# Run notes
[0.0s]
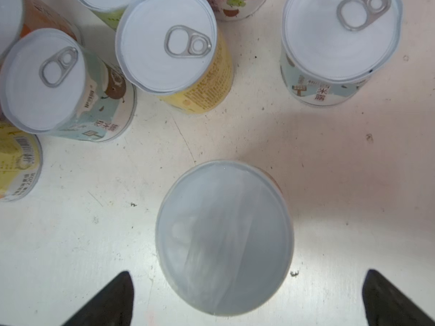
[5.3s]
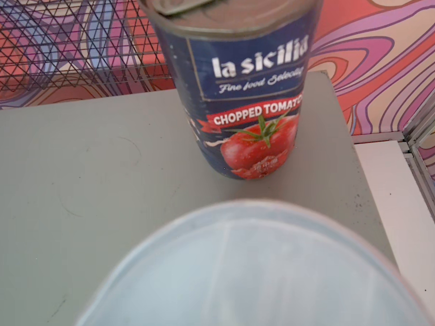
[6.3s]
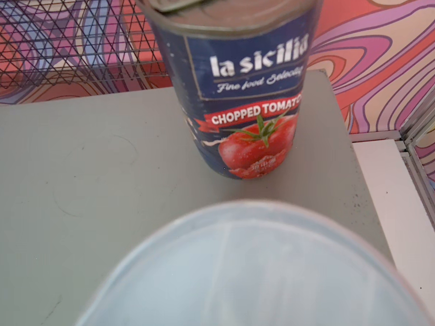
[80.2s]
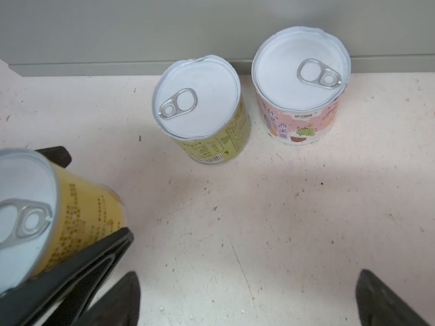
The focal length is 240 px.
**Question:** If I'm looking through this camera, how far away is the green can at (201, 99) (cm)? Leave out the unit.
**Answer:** 19.6

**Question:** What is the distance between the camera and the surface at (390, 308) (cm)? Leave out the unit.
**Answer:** 7.0

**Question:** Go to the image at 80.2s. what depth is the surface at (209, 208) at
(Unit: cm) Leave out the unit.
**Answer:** 23.0

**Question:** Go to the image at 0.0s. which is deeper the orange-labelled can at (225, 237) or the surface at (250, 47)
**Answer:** surface at (250, 47)

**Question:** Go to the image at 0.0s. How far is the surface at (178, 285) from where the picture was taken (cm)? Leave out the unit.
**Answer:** 13.6

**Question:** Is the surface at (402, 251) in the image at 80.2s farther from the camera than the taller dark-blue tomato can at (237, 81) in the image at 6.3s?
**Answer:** Yes

